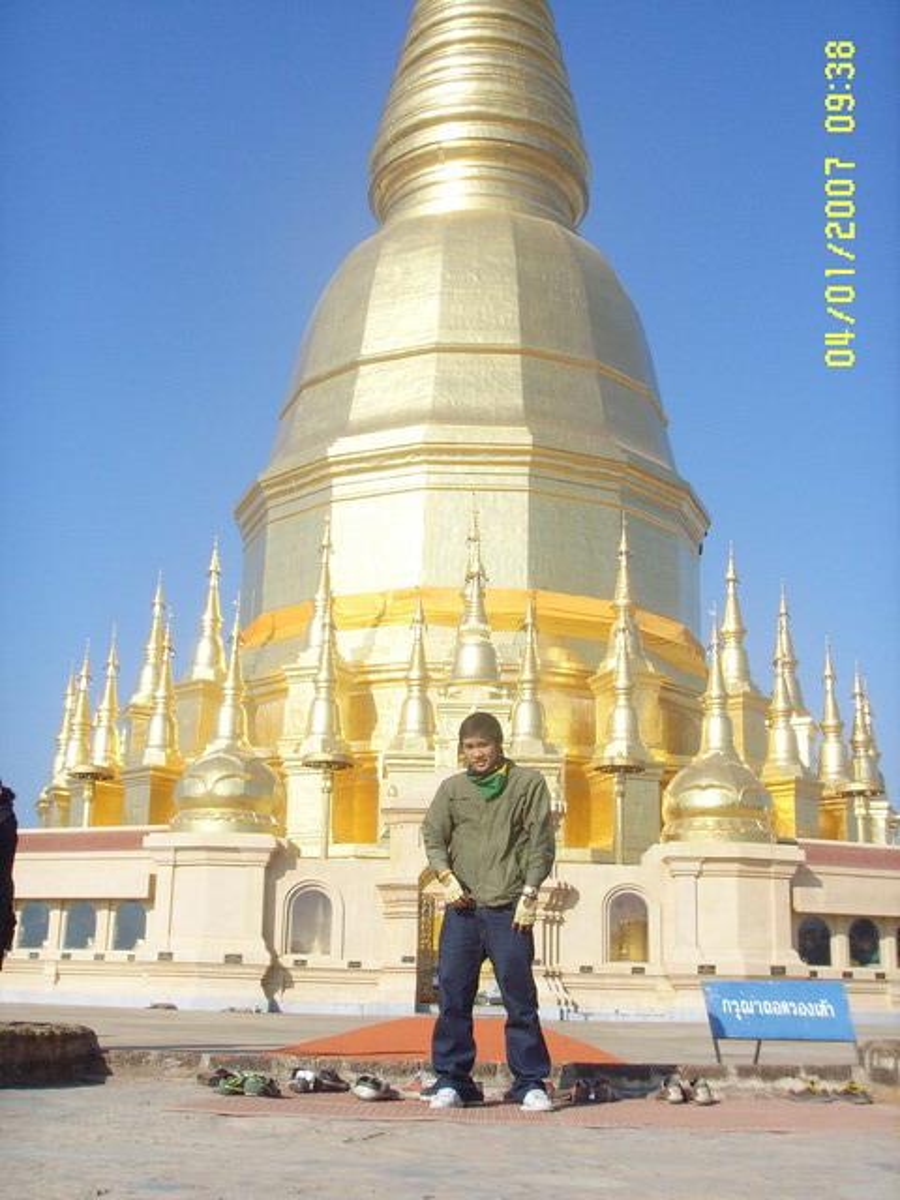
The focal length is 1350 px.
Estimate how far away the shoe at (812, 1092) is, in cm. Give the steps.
Opposite edges: (788, 1090), (830, 1092)
True size parallel to the image plane ~ 19.3 cm
Size in the image = sqrt((830 - 788)**2 + (1092 - 1090)**2) = 42 px
Depth = focal length * true size / size in the image = 1350 * 19.3 / 42 = 620.4 cm
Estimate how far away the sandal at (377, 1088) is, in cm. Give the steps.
Opposite edges: (351, 1085), (398, 1096)
True size parallel to the image plane ~ 20.9 cm
Size in the image = sqrt((398 - 351)**2 + (1096 - 1085)**2) = 48 px
Depth = focal length * true size / size in the image = 1350 * 20.9 / 48 = 587.8 cm
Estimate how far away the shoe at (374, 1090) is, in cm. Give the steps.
Opposite edges: (352, 1084), (398, 1096)
True size parallel to the image plane ~ 20.8 cm
Size in the image = sqrt((398 - 352)**2 + (1096 - 1084)**2) = 48 px
Depth = focal length * true size / size in the image = 1350 * 20.8 / 48 = 585.0 cm
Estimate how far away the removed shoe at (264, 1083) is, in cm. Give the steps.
Opposite edges: (242, 1087), (279, 1088)
True size parallel to the image plane ~ 16.2 cm
Size in the image = sqrt((279 - 242)**2 + (1088 - 1087)**2) = 37 px
Depth = focal length * true size / size in the image = 1350 * 16.2 / 37 = 591.1 cm
